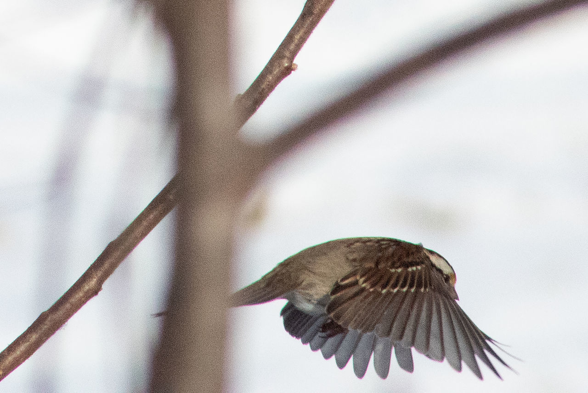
Q1. Quick sanity check: the bird seen at 375,306 more than 0.26 meters out from the camera? Answer yes or no.
A1. yes

Q2. Roughly how much farther back than the surface at 190,244 is the surface at 356,279? In meters, please.
A2. It's 0.253 meters deeper.

Q3. 0.17 meters — is the surface at 217,312 closer than that to the camera? Answer yes or no.
A3. no

Q4. Give me the depth of the surface at 189,50. In meters, please.
A4. Depth: 0.285 meters.

Q5. How much distance lies between the surface at 217,312 and the bird seen at 375,306, point to point? In meters, please.
A5. Straight line: 0.251 meters.

